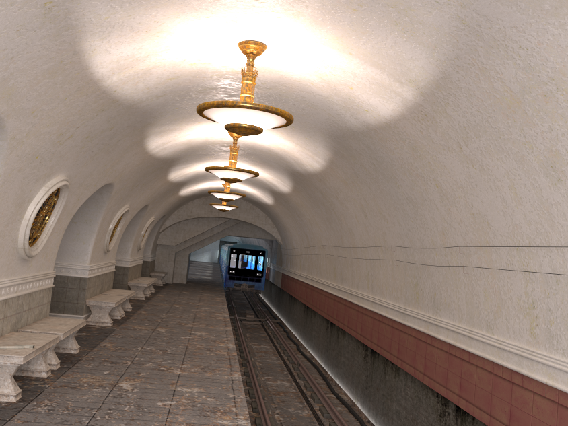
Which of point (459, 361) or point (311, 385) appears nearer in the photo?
point (459, 361)

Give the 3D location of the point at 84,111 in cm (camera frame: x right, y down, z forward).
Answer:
(-228, -116, 678)

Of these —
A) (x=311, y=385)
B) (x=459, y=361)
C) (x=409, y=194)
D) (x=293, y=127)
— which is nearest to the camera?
(x=459, y=361)

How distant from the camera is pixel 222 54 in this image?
652 cm

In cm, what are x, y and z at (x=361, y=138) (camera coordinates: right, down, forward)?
(104, -100, 810)

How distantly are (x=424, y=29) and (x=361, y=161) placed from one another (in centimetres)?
429

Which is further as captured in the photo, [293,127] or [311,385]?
[311,385]

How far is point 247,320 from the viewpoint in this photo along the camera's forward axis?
25.2 meters

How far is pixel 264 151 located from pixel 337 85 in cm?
585

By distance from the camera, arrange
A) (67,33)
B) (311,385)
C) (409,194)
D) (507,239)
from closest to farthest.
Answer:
(67,33) < (507,239) < (409,194) < (311,385)

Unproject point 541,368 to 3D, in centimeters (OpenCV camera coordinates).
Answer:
(232, 140, 542)

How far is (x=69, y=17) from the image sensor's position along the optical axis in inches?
181

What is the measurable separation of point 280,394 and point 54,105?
8712 millimetres

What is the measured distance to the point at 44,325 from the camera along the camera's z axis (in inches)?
340

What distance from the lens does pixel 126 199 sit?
13547 millimetres

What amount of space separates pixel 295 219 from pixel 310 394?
7237 millimetres

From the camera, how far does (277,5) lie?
5.12 meters

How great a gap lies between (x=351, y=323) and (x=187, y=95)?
6.68 m

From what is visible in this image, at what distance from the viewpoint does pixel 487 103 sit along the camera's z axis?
4.95m

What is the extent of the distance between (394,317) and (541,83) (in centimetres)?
614

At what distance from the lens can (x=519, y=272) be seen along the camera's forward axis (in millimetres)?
5796

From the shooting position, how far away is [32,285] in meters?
8.54

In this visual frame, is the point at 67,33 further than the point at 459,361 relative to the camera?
No
